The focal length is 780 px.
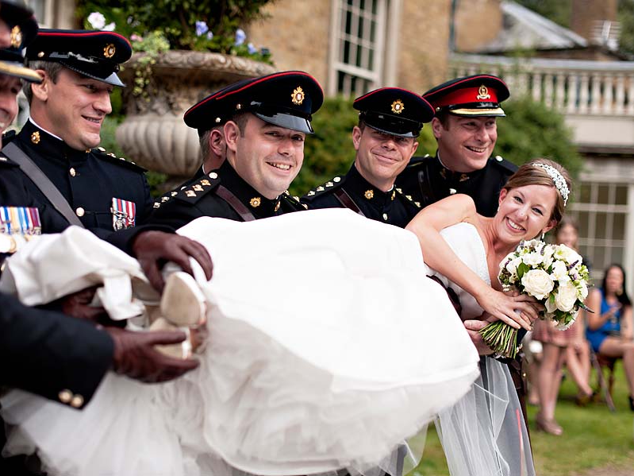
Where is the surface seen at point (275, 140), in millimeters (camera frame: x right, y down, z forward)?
(-161, -381, 3037)

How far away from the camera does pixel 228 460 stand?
85.9 inches

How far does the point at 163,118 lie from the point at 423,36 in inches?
346

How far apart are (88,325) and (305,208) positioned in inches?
66.4

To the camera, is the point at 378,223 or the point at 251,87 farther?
the point at 251,87

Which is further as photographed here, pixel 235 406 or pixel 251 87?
pixel 251 87

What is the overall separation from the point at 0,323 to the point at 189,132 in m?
4.37

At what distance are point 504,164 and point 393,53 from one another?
9456 millimetres

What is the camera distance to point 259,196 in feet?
10.0

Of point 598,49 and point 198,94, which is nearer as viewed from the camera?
point 198,94

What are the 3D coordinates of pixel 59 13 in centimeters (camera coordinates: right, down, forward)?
(-285, -248, 862)

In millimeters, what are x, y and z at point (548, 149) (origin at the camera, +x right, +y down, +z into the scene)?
(4057, -1542, 13643)

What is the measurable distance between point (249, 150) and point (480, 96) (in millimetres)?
1676

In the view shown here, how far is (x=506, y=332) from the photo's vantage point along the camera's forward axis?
334cm

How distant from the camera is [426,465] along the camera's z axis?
6512 millimetres

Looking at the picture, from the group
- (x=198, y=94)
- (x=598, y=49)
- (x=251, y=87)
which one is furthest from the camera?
(x=598, y=49)

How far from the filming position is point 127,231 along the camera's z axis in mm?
2425

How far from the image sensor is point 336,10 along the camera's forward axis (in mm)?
12141

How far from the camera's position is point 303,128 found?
9.85ft

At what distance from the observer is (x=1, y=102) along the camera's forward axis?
2.09 metres

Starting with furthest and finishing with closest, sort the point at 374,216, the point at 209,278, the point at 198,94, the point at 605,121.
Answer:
the point at 605,121 → the point at 198,94 → the point at 374,216 → the point at 209,278

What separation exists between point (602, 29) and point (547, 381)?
17597 mm

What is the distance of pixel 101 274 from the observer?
206 cm
